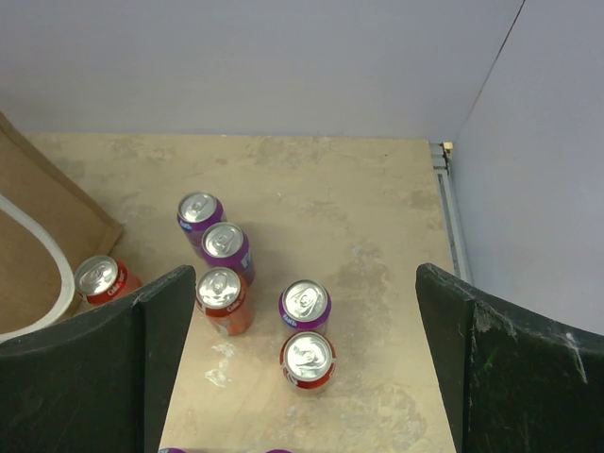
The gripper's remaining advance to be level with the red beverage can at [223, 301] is 13.4 centimetres.
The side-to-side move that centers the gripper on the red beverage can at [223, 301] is 10.2 centimetres left.
